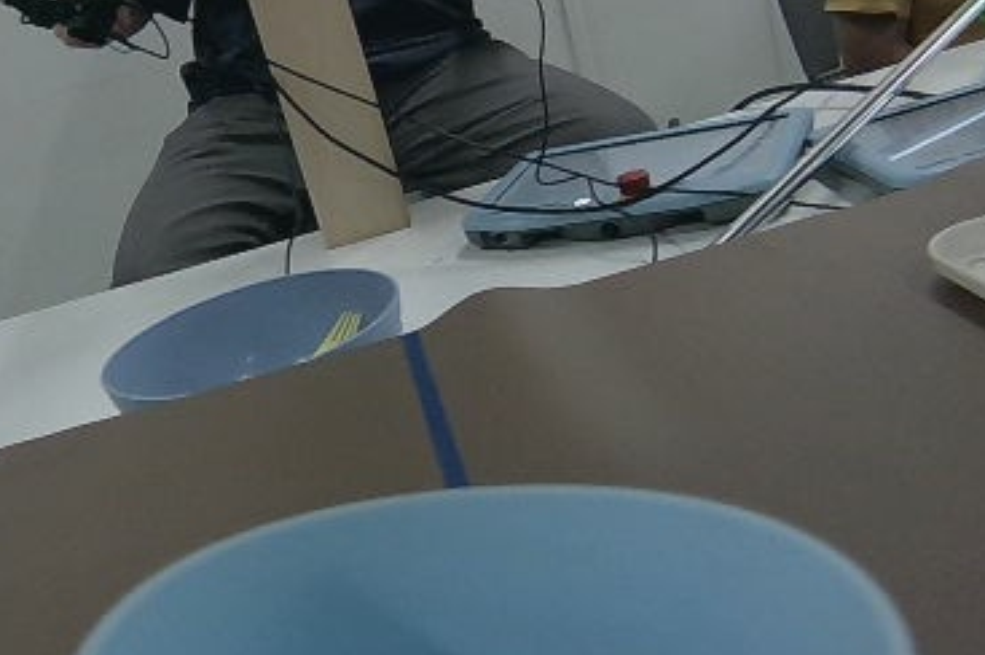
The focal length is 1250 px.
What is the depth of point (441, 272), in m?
1.105
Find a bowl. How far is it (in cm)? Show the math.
Position in the image: (248, 331)
Opposite edges: (103, 374), (396, 289)
Span in pixels = √((396 − 103)² + (374 − 289)²) = 305 px
Real span ≈ 19.5 cm
Depth = focal length × real span ÷ span in pixels = 1250 × 19.5 ÷ 305 = 79.9 cm
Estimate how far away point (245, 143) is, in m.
1.529
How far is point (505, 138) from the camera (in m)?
1.496
